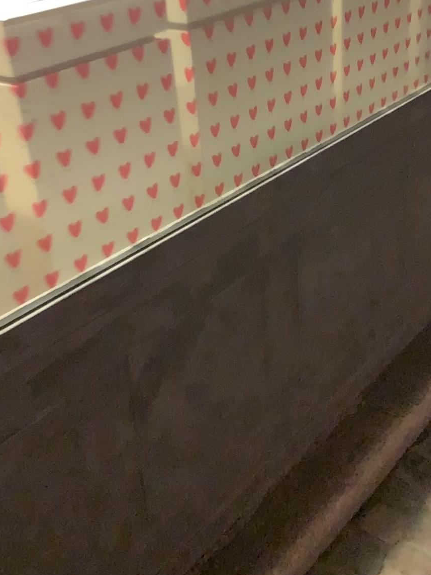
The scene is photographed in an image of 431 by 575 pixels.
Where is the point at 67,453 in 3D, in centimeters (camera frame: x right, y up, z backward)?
(-22, -25, -124)

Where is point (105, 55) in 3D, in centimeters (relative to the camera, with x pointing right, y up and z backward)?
(-19, 39, -135)

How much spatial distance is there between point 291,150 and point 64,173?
62 centimetres

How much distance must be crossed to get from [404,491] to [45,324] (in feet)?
3.49

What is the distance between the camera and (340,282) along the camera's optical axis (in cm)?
178

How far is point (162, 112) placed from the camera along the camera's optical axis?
1485 mm

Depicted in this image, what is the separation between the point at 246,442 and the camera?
167cm

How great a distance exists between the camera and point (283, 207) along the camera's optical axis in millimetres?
1525

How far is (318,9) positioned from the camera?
70.9 inches

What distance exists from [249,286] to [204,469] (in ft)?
1.18

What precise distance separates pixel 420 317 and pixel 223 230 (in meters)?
1.02

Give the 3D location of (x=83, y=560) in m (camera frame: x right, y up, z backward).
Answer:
(-0.21, -0.43, -1.34)

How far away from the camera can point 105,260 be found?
4.09 feet

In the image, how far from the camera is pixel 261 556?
162 cm

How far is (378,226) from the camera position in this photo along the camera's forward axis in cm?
186

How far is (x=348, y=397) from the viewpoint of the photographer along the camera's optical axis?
1965mm
